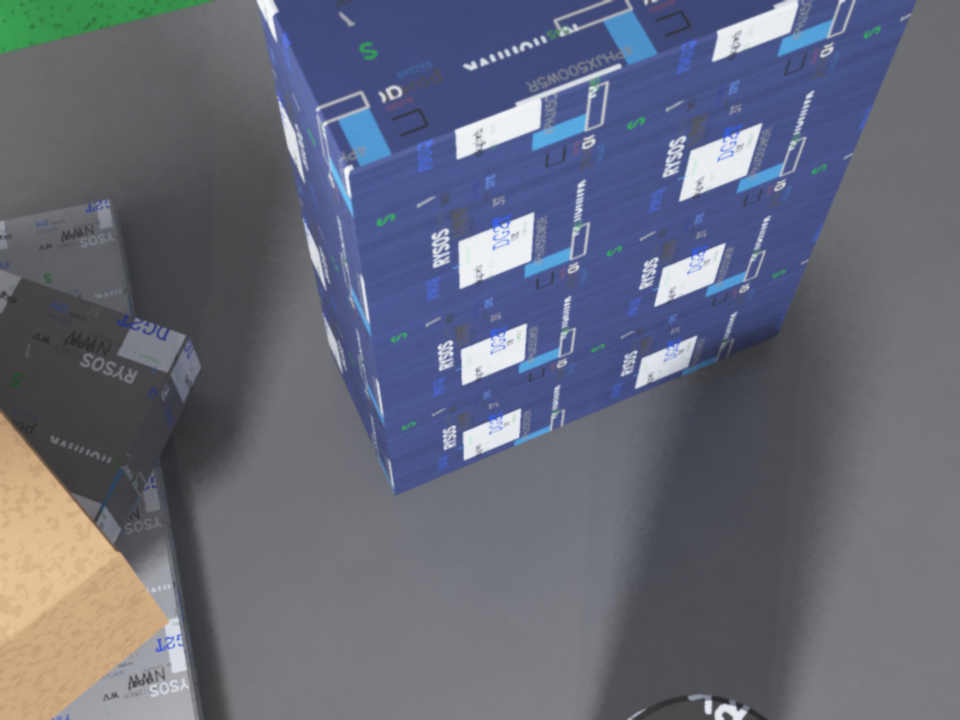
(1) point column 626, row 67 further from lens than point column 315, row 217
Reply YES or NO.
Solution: NO
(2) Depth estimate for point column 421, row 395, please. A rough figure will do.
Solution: 50cm
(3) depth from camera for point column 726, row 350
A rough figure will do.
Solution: 59cm
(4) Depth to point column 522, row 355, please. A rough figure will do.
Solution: 50cm
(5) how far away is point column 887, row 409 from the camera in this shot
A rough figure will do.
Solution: 58cm
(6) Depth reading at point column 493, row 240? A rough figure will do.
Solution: 42cm
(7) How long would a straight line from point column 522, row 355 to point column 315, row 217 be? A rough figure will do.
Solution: 9cm
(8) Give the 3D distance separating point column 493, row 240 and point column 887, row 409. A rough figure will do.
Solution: 23cm
